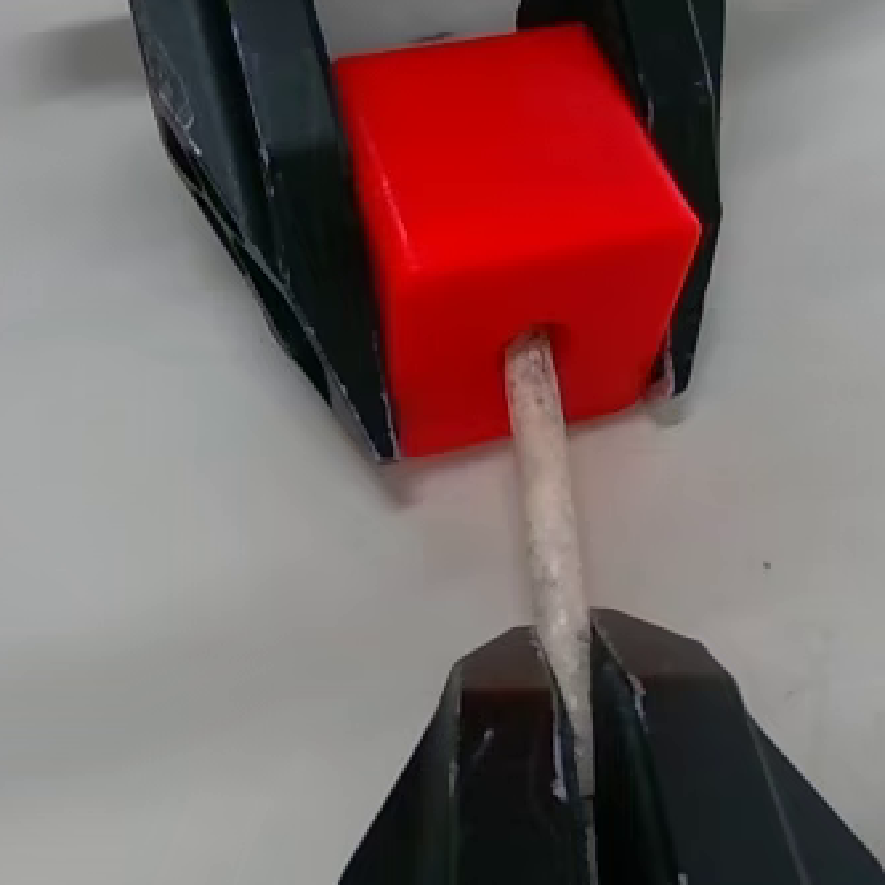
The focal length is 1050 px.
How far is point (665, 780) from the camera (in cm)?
6.7
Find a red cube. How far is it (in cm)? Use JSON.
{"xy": [522, 200], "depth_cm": 9.8}
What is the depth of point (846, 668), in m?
0.106
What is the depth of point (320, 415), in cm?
11.5
